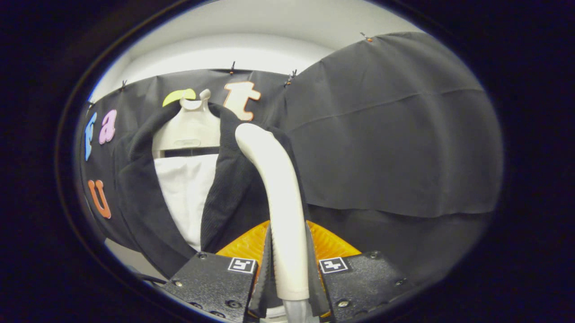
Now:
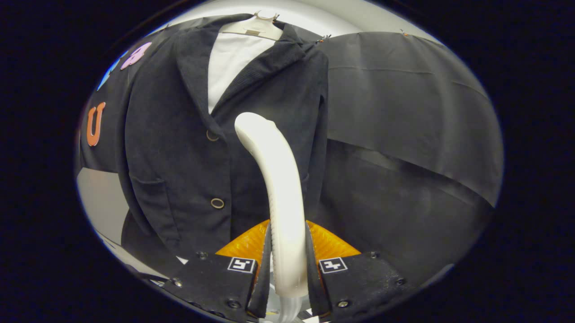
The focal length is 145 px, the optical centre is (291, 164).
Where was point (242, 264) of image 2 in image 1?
on the gripper
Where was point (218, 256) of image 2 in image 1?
on the gripper
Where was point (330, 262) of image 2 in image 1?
on the gripper
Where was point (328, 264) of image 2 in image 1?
on the gripper
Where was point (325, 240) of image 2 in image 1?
on the gripper
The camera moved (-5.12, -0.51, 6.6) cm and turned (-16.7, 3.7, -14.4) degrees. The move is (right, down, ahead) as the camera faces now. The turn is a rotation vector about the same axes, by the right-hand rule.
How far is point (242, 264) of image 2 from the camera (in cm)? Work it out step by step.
In image 1: it moves with the camera, so can't triangulate
Depth: about 6.0 cm
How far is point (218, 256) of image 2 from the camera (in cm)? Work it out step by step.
In image 1: it moves with the camera, so can't triangulate
Depth: about 6.3 cm
